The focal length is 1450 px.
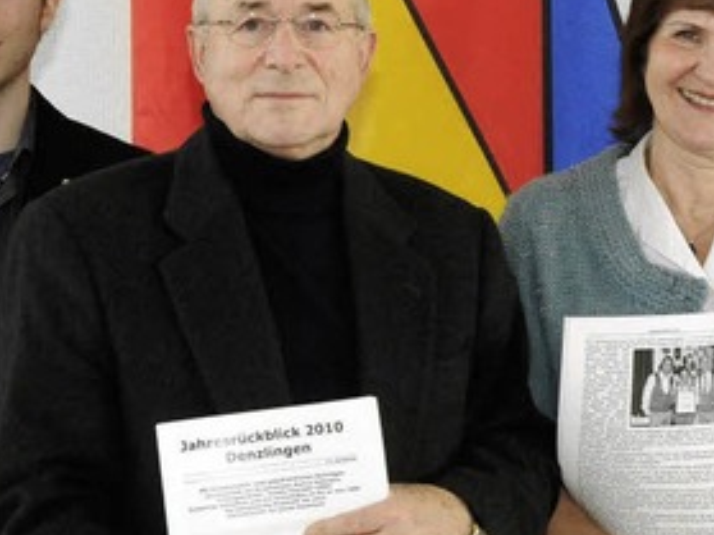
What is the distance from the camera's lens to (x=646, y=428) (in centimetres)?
212

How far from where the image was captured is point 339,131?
6.77 ft

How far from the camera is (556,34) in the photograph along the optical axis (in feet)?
11.2

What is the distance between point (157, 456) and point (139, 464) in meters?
0.03

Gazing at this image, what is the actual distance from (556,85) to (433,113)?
30 centimetres

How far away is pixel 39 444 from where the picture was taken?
1854 mm

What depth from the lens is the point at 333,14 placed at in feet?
6.47

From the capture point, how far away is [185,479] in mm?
1794

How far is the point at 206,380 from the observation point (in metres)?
1.88

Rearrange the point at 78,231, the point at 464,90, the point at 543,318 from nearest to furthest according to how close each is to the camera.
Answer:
the point at 78,231 < the point at 543,318 < the point at 464,90

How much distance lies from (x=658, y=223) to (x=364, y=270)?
61cm

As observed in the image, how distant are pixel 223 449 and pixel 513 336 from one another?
511 mm

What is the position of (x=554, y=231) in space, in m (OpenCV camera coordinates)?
(0.32, -0.06, 2.36)

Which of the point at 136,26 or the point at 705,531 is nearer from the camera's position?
the point at 705,531

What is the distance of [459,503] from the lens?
1924 mm

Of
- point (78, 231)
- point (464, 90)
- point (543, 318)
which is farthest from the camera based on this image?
point (464, 90)

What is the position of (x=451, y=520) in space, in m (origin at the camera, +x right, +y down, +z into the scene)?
(0.12, 0.33, 1.90)

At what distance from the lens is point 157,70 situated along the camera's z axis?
11.3 feet

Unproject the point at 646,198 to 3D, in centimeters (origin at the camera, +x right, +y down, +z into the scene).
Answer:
(48, -11, 238)

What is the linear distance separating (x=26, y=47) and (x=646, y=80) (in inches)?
41.4

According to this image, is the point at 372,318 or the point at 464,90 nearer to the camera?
the point at 372,318

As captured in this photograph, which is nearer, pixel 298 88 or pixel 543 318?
pixel 298 88

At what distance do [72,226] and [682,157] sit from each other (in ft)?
3.35
